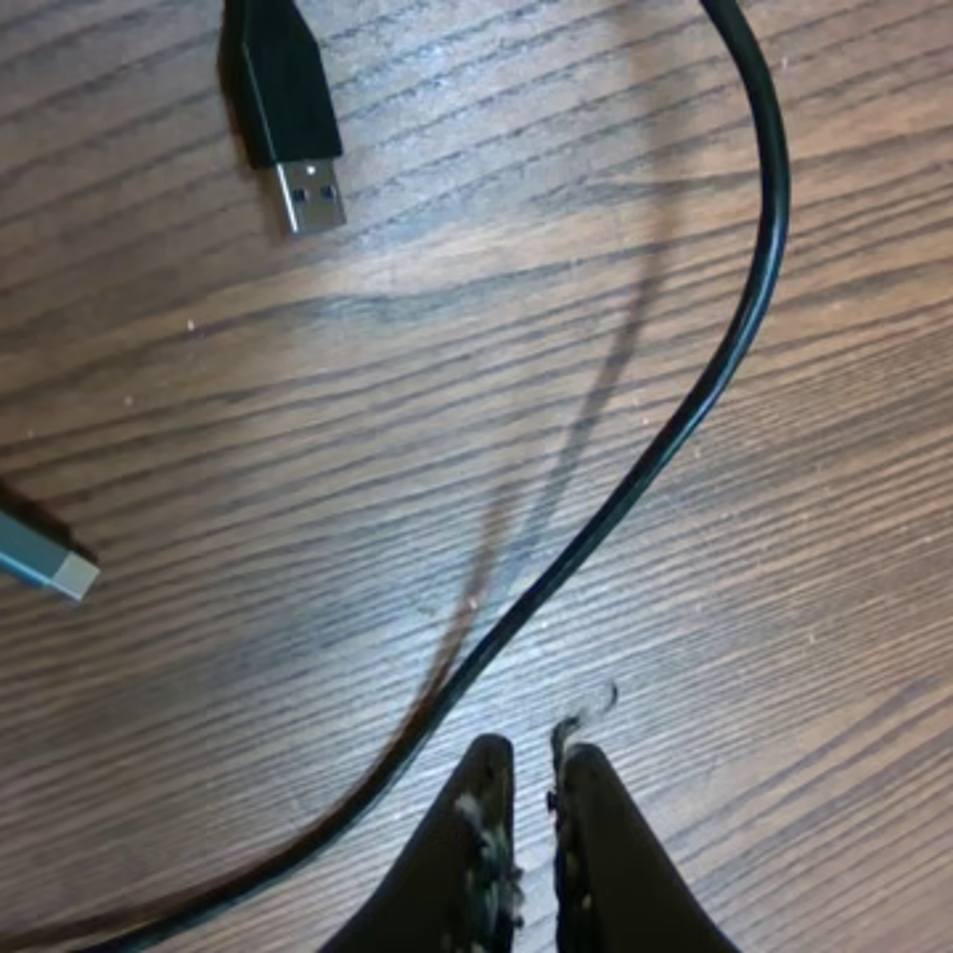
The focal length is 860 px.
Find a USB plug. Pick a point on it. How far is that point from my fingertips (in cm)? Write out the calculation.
Where the fingertips would meet: pixel (540, 782), depth ≈ 9.5 cm
USB plug: pixel (271, 56), depth ≈ 14.9 cm
Ahead = object depth − fingertip depth = 14.9 − 9.5 = 5.4 cm
Right of the fingertips ≈ -4.7 cm
Down from the fingertips ≈ -10.7 cm
Straight-line distance = √(ahead² + right² + down²) = √(5.4² + (-4.7)² + (-10.7)²) = 12.9 cm
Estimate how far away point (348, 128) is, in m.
0.164
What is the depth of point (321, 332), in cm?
17.5
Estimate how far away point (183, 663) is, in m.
0.190
